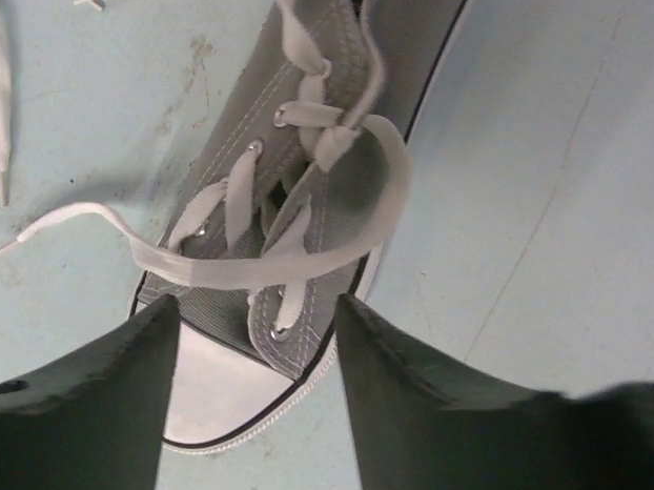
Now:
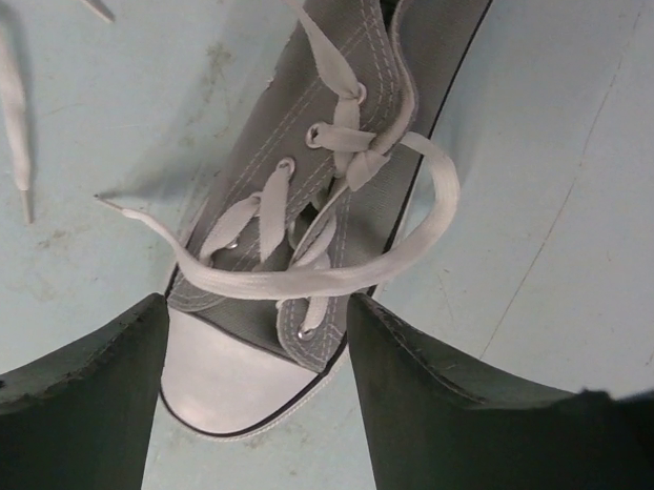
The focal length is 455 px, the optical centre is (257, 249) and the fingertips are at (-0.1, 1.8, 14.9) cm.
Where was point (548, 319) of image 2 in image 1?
[531, 330]
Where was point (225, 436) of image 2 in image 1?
[192, 448]
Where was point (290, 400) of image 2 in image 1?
[265, 408]
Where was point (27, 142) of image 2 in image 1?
[9, 124]
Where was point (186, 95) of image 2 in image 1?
[168, 84]
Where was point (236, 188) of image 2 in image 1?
[207, 175]
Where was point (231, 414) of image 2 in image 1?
[199, 422]
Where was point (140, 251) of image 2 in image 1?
[111, 240]
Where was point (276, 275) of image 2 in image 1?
[246, 263]
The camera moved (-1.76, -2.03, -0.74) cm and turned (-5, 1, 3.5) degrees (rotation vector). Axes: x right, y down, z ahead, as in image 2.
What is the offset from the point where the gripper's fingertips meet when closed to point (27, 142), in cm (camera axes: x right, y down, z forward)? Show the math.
Match in image 1: (9, 124)
Lens distortion: small
Without the rotation = (9, 124) rotated by (5, -1, -3.5) degrees = (-17, 95)
Disparity in y = 95 - 142 = -47 px
Pixels from centre = 95 - 249 = -154 px
Depth = (focal length * move down - pixels from centre * move ahead) / disparity = (455 * (-2.03) - (-154) * (-0.74)) / (-47) = (-923.65 - 113.96) / (-47) = -1037.61 / (-47) = 22.1 cm
Right of the camera: about -11.3 cm
Down from the camera: about -5.3 cm
From the fingertips = (right, down, depth) - fingertips = (-11.3, -5.3, 22.1) - (-0.1, 1.8, 14.9) = (-11.2, -7.1, 7.2) cm
Would closing now pinch that exact spot? no
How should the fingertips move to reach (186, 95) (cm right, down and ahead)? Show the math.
Match in image 1: (168, 84)
Lens distortion: small
Without the rotation = (168, 84) rotated by (5, -1, -3.5) degrees = (145, 43)
Disparity in y = 43 - 95 = -52 px
Pixels from centre = 43 - 249 = -206 px
Depth = (focal length * move down - pixels from centre * move ahead) / disparity = (455 * (-2.03) - (-206) * (-0.74)) / (-52) = (-923.65 - 152.44) / (-52) = -1076.09 / (-52) = 20.7 cm
Right of the camera = (x - centre x) * depth / focal length = (186 - 257) * 20.7 / 455 = -3.2 cm
Down from the camera = (y - centre y) * depth / focal length = (95 - 249) * 20.7 / 455 = -7.0 cm
From the fingertips = (right, down, depth) - fingertips = (-3.2, -7.0, 20.7) - (-0.1, 1.8, 14.9) = (-3.1, -8.8, 5.8) cm
Would closing now pinch that exact spot? no
